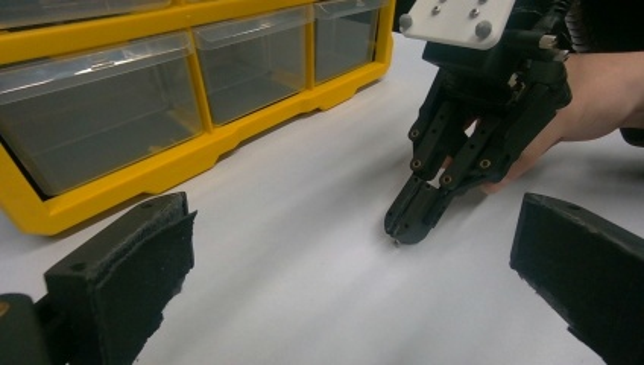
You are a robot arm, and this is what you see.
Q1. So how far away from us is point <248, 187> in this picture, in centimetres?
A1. 25.8 cm.

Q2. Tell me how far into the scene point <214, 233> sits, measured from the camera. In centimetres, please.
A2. 22.2 cm.

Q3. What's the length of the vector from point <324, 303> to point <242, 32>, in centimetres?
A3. 19.6 cm.

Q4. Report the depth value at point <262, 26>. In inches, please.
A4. 10.0 in.

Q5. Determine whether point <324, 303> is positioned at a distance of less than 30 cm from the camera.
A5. Yes.

